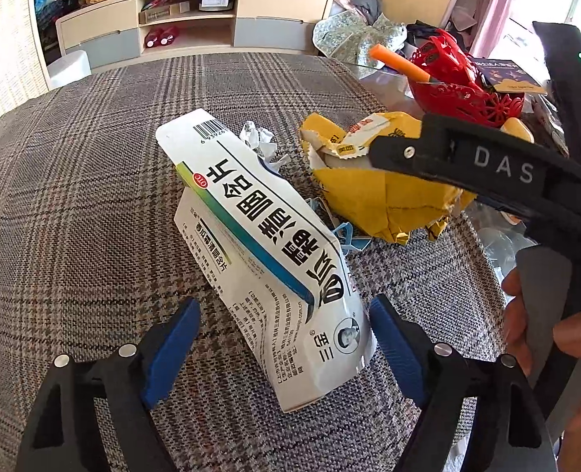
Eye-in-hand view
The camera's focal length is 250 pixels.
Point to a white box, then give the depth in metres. column 269, row 254, 0.103 metres
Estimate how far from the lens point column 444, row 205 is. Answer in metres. 0.123 metres from the camera.
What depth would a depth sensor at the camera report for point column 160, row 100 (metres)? Around 0.227 metres.
